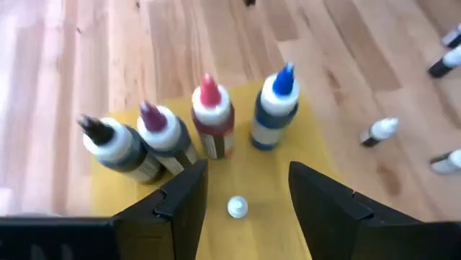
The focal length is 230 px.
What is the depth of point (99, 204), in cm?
23.2
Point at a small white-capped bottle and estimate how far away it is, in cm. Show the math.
Location: (383, 129)
Edges: (360, 142), (398, 120)
Size in pixels = √((398 − 360)² + (142 − 120)²) = 44 px
Physical size ≈ 4.5 cm
Depth = focal length × physical size / size in pixels = 230 × 4.5 / 44 = 23.5 cm
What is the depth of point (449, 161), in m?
0.224
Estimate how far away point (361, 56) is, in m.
0.303
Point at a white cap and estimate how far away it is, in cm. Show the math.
Location: (238, 205)
Edges: (227, 207), (247, 207)
Size in pixels = 247 − 227 = 20 px
Physical size ≈ 1.6 cm
Depth = focal length × physical size / size in pixels = 230 × 1.6 / 20 = 18.4 cm
